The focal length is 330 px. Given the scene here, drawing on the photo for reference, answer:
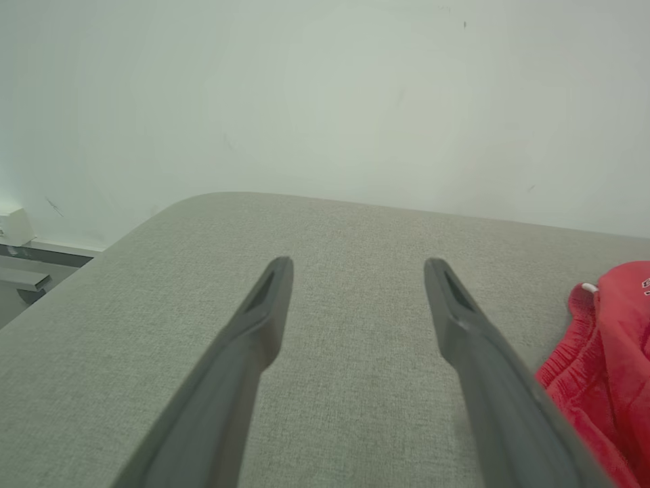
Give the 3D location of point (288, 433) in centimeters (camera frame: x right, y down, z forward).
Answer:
(-2.2, 11.2, 19.0)

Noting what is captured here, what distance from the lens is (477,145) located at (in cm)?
58.1

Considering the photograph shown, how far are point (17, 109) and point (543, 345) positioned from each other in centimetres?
102.1

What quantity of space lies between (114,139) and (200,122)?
20.3 centimetres

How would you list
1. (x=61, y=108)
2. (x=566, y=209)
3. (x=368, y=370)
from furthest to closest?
(x=61, y=108), (x=566, y=209), (x=368, y=370)

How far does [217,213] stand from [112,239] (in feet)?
1.773

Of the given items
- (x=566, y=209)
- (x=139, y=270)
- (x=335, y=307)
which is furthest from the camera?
(x=566, y=209)

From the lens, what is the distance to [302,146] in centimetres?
64.0

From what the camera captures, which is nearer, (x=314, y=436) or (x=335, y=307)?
(x=314, y=436)

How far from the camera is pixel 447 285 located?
9.4 centimetres

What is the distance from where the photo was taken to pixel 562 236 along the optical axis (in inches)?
15.84

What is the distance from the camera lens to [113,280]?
31.9 cm

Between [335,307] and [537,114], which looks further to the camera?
[537,114]

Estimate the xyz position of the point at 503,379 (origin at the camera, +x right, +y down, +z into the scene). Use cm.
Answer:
(3.7, 2.8, 6.5)

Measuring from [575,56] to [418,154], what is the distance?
284mm

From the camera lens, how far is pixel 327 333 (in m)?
0.251

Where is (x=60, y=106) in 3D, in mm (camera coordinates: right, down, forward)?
(-541, -283, 695)

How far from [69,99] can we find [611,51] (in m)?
0.986

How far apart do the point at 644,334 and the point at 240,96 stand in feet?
2.138

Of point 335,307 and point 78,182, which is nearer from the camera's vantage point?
point 335,307

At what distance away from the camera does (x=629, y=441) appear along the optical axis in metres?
0.168

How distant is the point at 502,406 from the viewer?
6.1 centimetres

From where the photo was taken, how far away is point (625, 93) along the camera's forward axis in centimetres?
50.0
